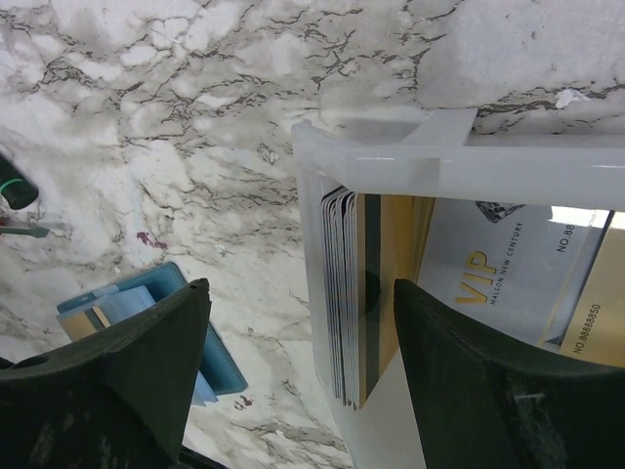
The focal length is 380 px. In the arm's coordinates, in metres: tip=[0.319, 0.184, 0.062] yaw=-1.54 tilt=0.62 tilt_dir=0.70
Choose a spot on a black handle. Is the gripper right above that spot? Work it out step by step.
Black handle: pixel (18, 191)
Spot straight below the gripper: (343, 241)
Offset right in the image ≈ -0.234 m
Offset up in the image ≈ 0.009 m
Image right, in the arm's axes = (cos(yaw), sin(yaw)) = (cos(-1.54), sin(-1.54)) = (0.031, -1.000)
Image up, in the arm's axes = (-sin(yaw), cos(yaw)) = (1.000, 0.031)
Move = offset right · image right + offset up · image up = -0.234 · (0.031, -1.000) + 0.009 · (1.000, 0.031) = (0.002, 0.234) m
Target = tip + move = (0.319, 0.184) + (0.002, 0.234) = (0.321, 0.418) m
Distance to move = √(0.002² + 0.234²) = 0.234 m
Lined up (within 0.02 m)? 0.234 ≥ 0.02, so no
